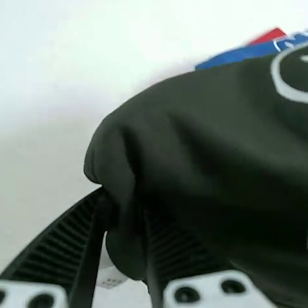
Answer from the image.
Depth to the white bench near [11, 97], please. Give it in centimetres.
24.5 centimetres.
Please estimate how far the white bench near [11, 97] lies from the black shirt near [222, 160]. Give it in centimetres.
20.8 centimetres.
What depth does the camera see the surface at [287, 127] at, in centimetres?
10.5 centimetres.
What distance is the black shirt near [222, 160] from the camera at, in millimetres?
108 millimetres.
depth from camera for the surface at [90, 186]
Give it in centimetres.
24.4 centimetres.
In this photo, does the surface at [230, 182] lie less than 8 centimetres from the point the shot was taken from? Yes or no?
No.
